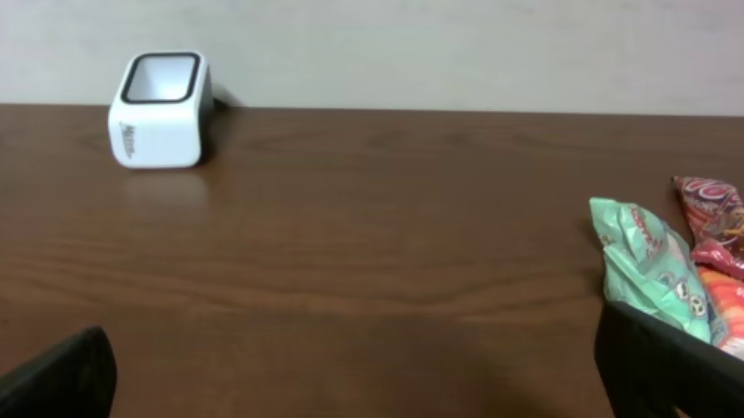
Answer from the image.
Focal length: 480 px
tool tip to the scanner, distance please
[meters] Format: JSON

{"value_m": 0.408}

